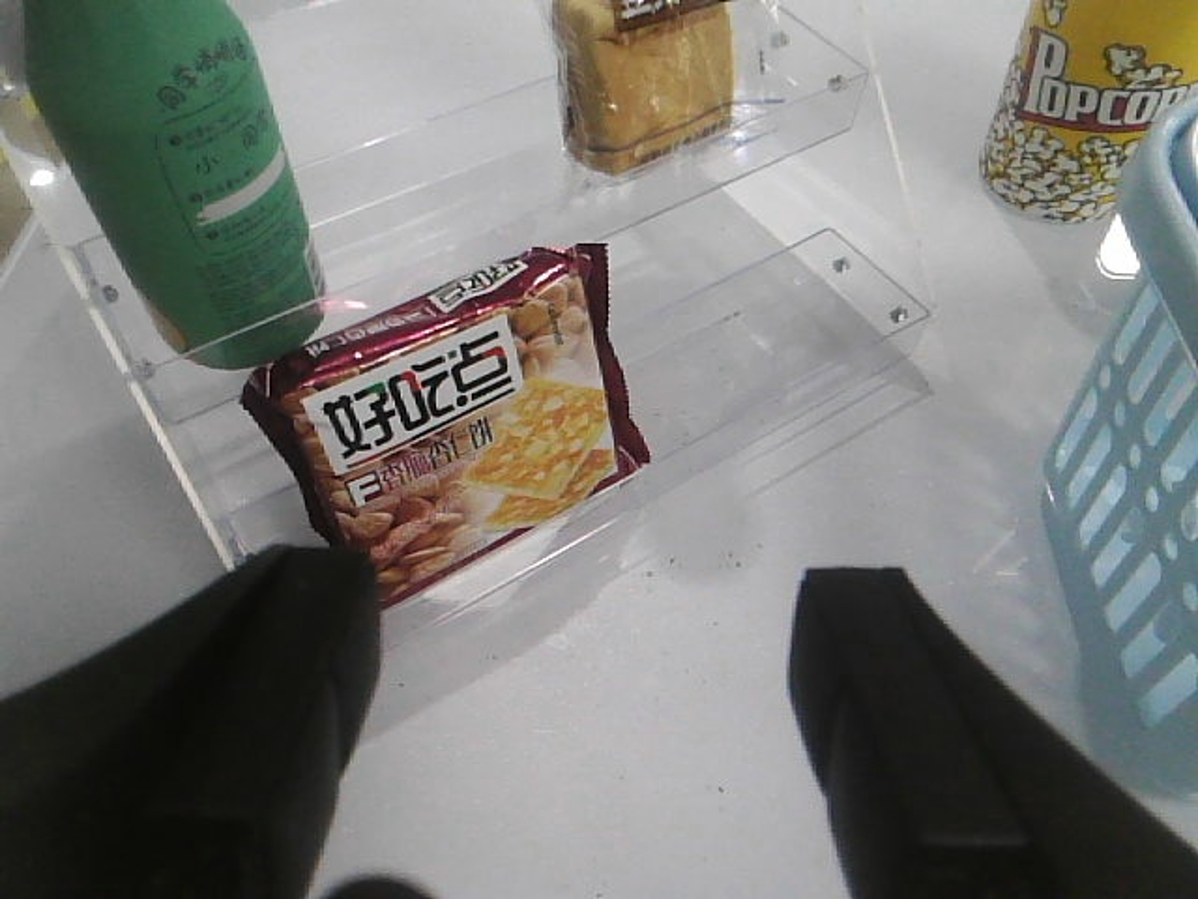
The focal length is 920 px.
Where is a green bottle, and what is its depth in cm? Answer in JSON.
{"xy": [146, 88], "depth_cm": 26.4}
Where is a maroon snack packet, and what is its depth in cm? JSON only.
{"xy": [446, 422], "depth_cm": 35.0}
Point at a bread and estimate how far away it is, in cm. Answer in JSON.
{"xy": [646, 88], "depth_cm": 39.0}
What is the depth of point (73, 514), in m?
0.43
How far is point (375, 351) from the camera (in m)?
0.33
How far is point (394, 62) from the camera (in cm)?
66.0
